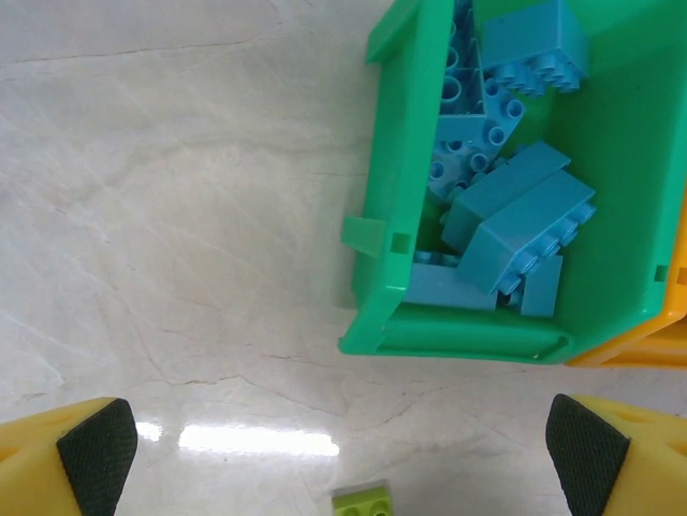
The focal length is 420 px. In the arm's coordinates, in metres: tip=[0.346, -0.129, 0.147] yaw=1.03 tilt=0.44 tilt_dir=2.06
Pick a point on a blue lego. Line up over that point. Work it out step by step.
Blue lego: at (509, 246)
Where the gripper would land: (280, 308)
Offset right in the image ~ 0.086 m
Offset up in the image ~ 0.033 m
Image right, in the arm's axes = (cos(yaw), sin(yaw)) = (cos(1.03), sin(1.03)) = (0.515, 0.857)
Image up, in the arm's axes = (-sin(yaw), cos(yaw)) = (-0.857, 0.515)
Move = offset right * image right + offset up * image up = 0.086 * (0.515, 0.857) + 0.033 * (-0.857, 0.515) = (0.016, 0.091) m
Target = tip + move = (0.346, -0.129) + (0.016, 0.091) = (0.362, -0.038) m
Distance to move = sqrt(0.016**2 + 0.091**2) = 0.092 m
Lined up before the move (within 0.02 m)? 0.092 >= 0.02, so no
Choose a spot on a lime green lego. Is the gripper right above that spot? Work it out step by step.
Lime green lego: at (373, 497)
Where the gripper would land: (280, 308)
Offset right in the image ~ 0.049 m
Offset up in the image ~ -0.109 m
Image right, in the arm's axes = (cos(yaw), sin(yaw)) = (cos(1.03), sin(1.03)) = (0.515, 0.857)
Image up, in the arm's axes = (-sin(yaw), cos(yaw)) = (-0.857, 0.515)
Move = offset right * image right + offset up * image up = 0.049 * (0.515, 0.857) + (-0.109) * (-0.857, 0.515) = (0.119, -0.014) m
Target = tip + move = (0.346, -0.129) + (0.119, -0.014) = (0.465, -0.143) m
Distance to move = sqrt(0.119**2 + (-0.014)**2) = 0.120 m
Lined up (within 0.02 m)? 0.120 >= 0.02, so no
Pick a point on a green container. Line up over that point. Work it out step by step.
Green container: at (620, 129)
Where the gripper would land: (280, 308)
Offset right in the image ~ 0.149 m
Offset up in the image ~ 0.085 m
Image right, in the arm's axes = (cos(yaw), sin(yaw)) = (cos(1.03), sin(1.03)) = (0.515, 0.857)
Image up, in the arm's axes = (-sin(yaw), cos(yaw)) = (-0.857, 0.515)
Move = offset right * image right + offset up * image up = 0.149 * (0.515, 0.857) + 0.085 * (-0.857, 0.515) = (0.004, 0.171) m
Target = tip + move = (0.346, -0.129) + (0.004, 0.171) = (0.350, 0.042) m
Distance to move = sqrt(0.004**2 + 0.171**2) = 0.171 m
Lined up before the move (within 0.02 m)? 0.171 >= 0.02, so no
